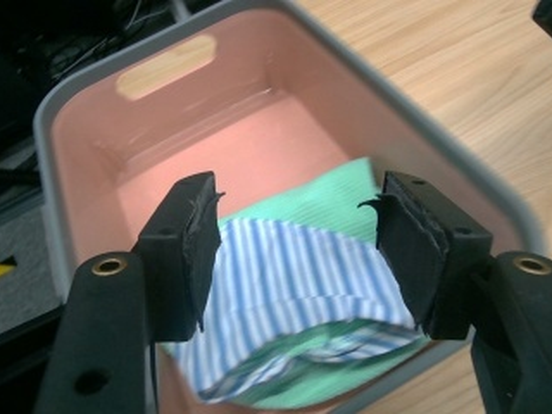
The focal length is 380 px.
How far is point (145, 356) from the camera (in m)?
0.054
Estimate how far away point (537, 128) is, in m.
0.273
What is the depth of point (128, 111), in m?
0.301
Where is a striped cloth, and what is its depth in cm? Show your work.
Pixel: (304, 280)
Edges: (257, 219), (298, 358)
Span in pixels = √((298 - 257)² + (358 - 219)²) = 145 px
True span ≈ 8.9 cm
Distance from the camera = focal length × true span / span in pixels = 380 × 8.9 / 145 = 23.3 cm
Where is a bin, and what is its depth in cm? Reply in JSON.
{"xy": [238, 97], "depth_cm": 33.6}
